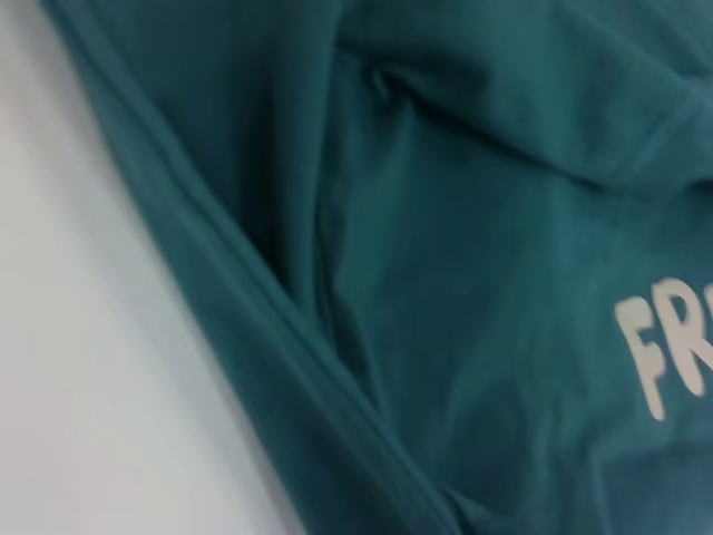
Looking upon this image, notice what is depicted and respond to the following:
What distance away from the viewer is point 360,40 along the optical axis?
270 millimetres

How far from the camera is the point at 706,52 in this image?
0.380m

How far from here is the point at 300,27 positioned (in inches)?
9.71

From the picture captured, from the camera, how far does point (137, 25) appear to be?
0.729 feet

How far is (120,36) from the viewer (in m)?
0.220
